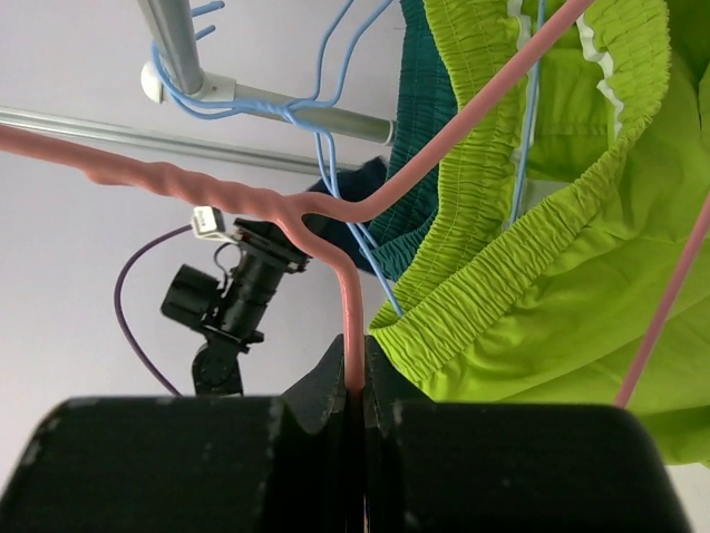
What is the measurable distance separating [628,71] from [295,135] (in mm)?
686

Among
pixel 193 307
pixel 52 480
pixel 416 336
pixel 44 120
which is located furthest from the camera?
pixel 44 120

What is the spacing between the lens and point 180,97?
0.966 ft

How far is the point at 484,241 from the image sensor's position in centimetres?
28.3

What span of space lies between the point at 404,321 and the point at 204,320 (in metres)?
0.359

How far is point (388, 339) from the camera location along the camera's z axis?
270mm

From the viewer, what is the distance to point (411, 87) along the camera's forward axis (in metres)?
0.355

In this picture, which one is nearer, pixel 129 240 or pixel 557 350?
pixel 557 350

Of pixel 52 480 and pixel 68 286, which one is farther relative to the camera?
pixel 68 286

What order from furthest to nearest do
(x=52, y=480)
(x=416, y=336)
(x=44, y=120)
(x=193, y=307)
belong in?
1. (x=44, y=120)
2. (x=193, y=307)
3. (x=416, y=336)
4. (x=52, y=480)

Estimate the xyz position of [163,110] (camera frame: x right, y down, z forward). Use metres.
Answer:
(-0.323, -0.263, 0.767)

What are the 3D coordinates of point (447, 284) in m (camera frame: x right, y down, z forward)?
(0.056, 0.011, 0.265)

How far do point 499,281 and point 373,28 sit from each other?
1.413 ft

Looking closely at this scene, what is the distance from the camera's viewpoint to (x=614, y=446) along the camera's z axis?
0.036m

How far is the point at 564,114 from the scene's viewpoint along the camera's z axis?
0.279 metres

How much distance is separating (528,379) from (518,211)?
0.104 m

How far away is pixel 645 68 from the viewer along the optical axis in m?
0.232

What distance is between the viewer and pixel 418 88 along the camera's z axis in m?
0.354

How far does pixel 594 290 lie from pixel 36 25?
2.228 ft

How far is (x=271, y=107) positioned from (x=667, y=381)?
0.324m

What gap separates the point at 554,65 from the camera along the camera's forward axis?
10.67 inches

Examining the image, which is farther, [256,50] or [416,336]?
[256,50]

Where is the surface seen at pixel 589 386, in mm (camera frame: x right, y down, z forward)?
(149, 76, 283)
